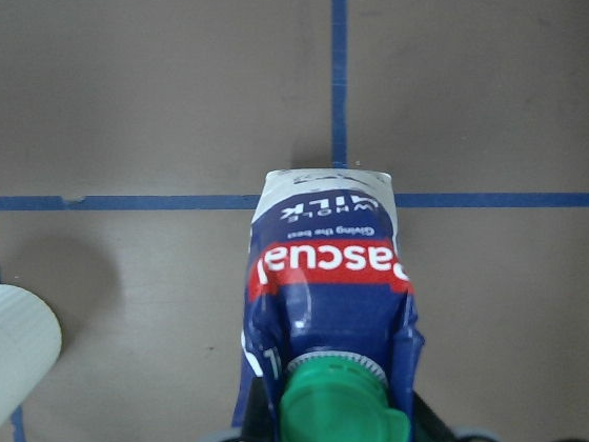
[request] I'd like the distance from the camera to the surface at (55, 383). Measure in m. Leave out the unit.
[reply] 0.364
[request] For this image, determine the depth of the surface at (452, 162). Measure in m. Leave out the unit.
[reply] 0.328
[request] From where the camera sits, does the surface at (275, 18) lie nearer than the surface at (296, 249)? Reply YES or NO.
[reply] NO
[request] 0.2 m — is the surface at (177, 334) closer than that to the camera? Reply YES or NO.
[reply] NO
